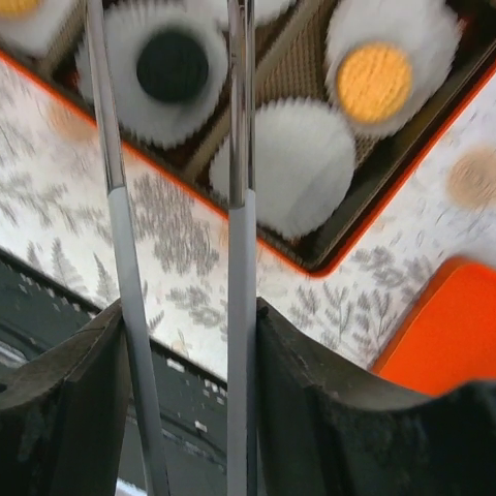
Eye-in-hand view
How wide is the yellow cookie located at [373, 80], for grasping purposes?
I'd say 4.9 cm.

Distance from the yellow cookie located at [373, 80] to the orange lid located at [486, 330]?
Approximately 21.4 cm.

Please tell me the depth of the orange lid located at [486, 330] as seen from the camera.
Its depth is about 34.7 cm.

